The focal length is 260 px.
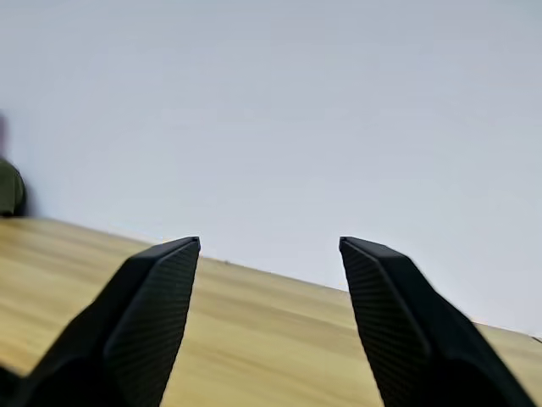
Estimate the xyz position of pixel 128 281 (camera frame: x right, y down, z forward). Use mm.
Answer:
(-36, 16, 65)

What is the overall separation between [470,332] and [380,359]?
2.7 cm

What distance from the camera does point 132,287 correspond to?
0.208 ft

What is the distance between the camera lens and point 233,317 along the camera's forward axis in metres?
0.462

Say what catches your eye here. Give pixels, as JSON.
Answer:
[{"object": "pale wall", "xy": [272, 101]}]

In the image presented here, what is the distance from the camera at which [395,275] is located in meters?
0.066

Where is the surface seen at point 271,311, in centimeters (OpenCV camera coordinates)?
(-0.1, 18.3, 50.8)

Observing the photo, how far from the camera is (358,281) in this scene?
86mm

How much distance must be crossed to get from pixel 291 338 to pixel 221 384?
0.154 meters

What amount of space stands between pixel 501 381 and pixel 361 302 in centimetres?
4.4

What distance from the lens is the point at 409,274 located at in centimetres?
6.6

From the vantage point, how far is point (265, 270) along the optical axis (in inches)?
28.41

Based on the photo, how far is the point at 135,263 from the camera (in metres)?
0.072

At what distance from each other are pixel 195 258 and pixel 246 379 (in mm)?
288

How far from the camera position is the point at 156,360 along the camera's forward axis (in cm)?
7.0
